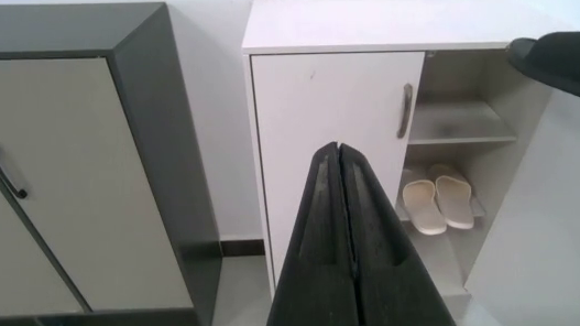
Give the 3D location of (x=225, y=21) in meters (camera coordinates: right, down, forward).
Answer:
(-0.129, -0.281, 0.741)

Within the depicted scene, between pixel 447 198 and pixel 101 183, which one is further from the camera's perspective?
pixel 447 198

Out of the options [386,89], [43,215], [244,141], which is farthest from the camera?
[244,141]

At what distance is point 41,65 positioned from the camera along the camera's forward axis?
508 mm

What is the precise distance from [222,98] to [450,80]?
0.511 m

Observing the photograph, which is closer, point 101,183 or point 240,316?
point 101,183

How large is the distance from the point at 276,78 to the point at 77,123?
12.03 inches

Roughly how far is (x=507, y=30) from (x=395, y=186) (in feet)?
0.982

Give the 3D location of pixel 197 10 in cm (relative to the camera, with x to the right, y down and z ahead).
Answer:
(-18.0, -29.7, 72.8)

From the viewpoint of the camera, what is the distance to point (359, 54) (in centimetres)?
49.9

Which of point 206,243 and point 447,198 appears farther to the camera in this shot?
point 206,243

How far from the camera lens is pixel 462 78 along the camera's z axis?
796 millimetres

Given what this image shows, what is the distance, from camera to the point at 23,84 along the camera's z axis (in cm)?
52.5

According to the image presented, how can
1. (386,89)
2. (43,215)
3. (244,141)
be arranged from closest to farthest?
(386,89), (43,215), (244,141)

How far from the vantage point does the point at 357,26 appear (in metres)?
0.556

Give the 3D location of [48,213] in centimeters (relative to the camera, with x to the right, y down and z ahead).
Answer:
(-43.1, 9.0, 67.2)

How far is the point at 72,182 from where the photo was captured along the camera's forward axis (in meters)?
0.628

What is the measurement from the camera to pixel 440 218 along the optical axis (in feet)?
2.487

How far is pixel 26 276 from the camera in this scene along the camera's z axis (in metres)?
0.782

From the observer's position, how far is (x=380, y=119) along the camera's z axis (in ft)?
1.841

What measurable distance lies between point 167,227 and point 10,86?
324mm

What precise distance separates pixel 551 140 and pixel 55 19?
837 millimetres

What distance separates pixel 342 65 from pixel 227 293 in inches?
30.89
